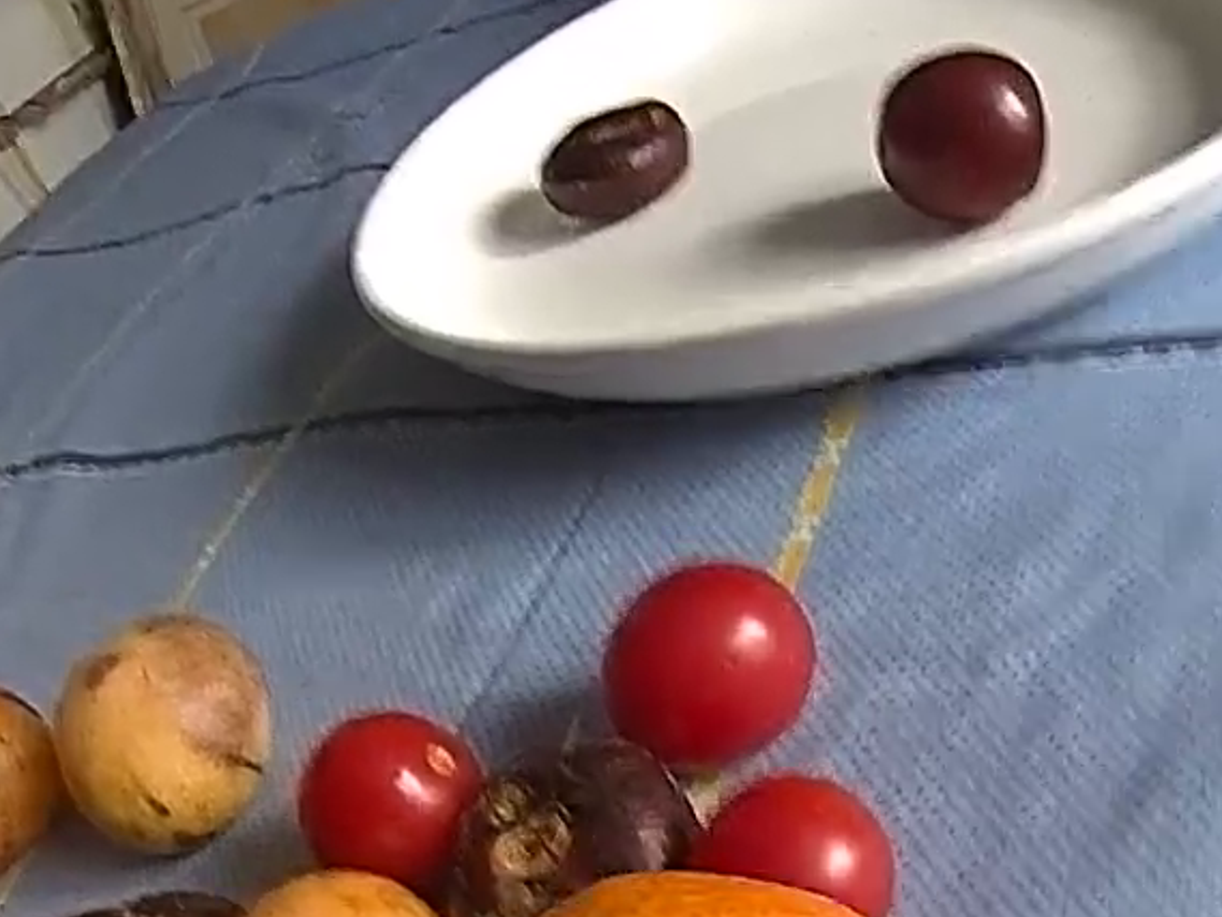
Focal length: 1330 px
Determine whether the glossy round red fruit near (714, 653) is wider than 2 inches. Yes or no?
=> No
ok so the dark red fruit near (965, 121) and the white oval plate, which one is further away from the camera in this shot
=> white oval plate
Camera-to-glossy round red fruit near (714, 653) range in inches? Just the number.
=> 7.6
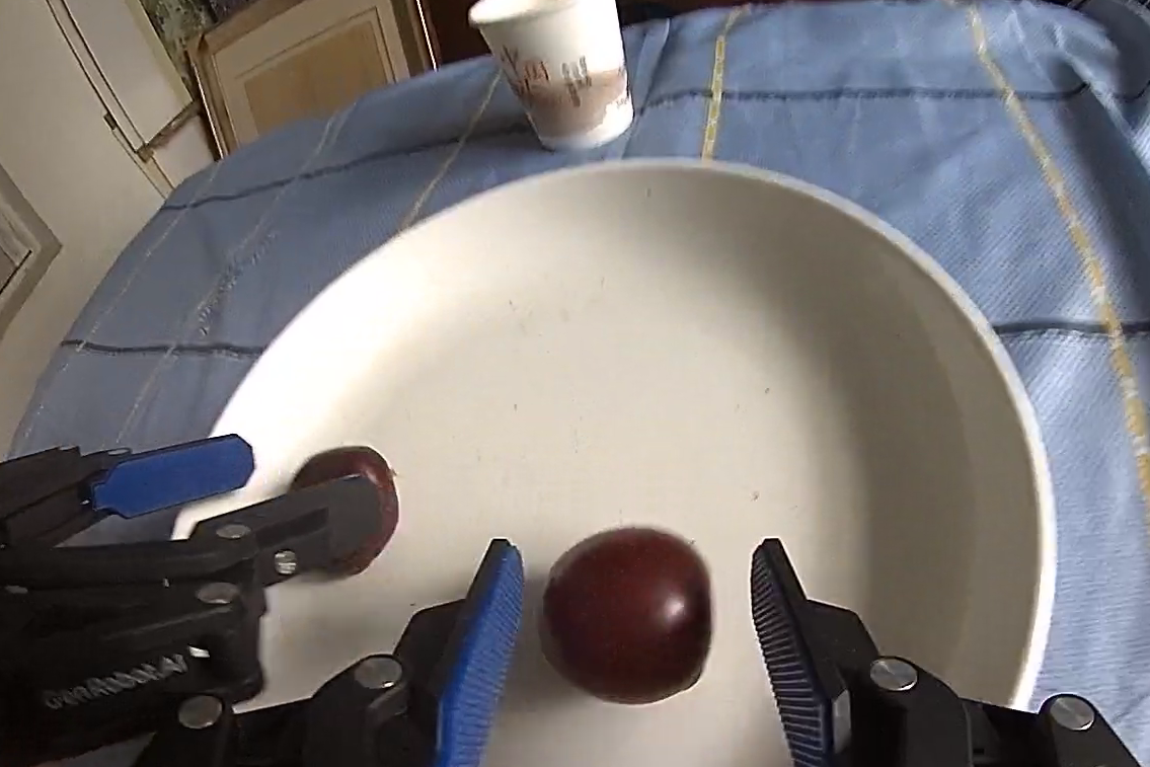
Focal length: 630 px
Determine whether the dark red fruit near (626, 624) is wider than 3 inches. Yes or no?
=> No
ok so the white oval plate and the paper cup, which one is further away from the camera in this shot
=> paper cup
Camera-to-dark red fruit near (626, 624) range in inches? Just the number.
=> 4.4
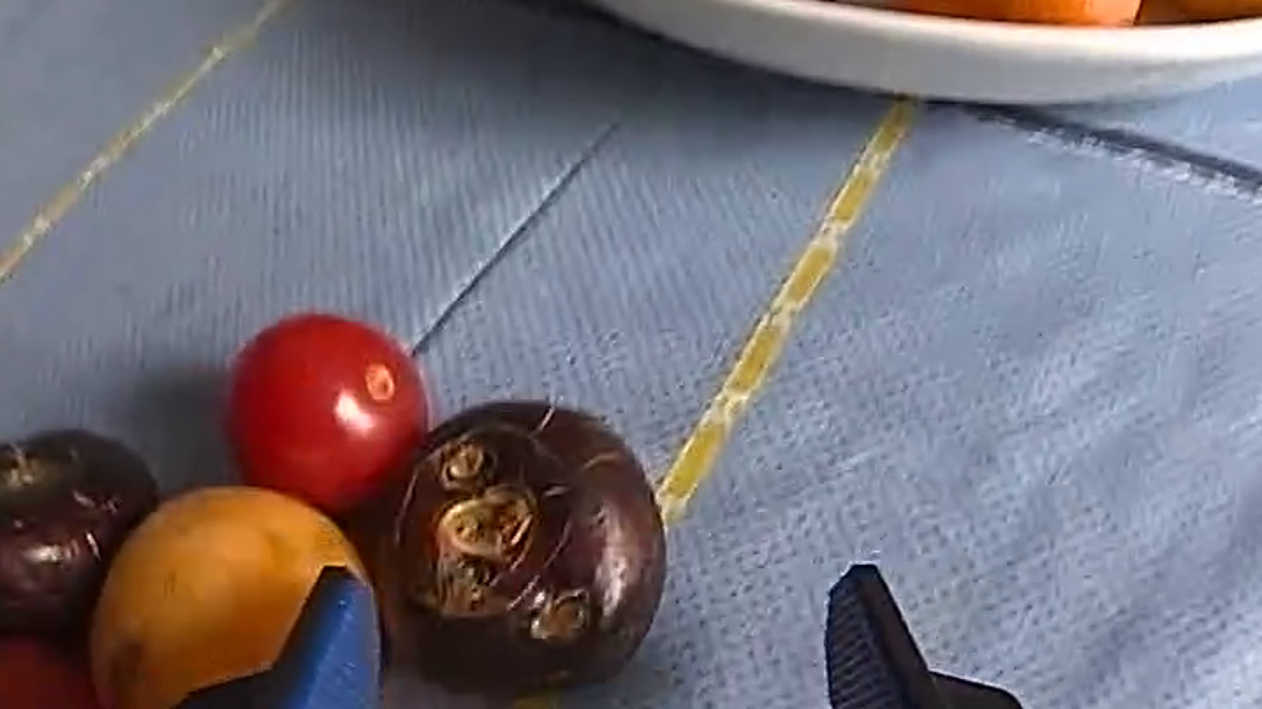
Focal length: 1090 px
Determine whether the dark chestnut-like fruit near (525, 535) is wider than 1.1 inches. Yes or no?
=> Yes
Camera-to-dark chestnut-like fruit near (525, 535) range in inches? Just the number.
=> 5.3
